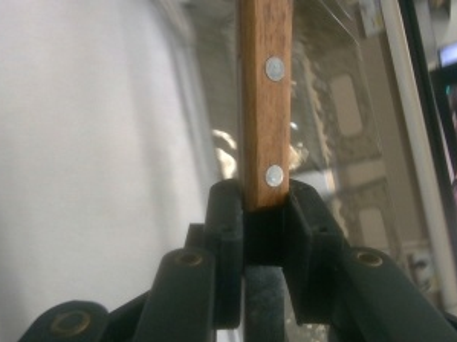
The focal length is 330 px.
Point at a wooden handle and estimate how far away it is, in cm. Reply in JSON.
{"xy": [268, 148], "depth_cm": 8.9}
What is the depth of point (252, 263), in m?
0.091
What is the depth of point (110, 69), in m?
0.186
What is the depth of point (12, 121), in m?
0.138
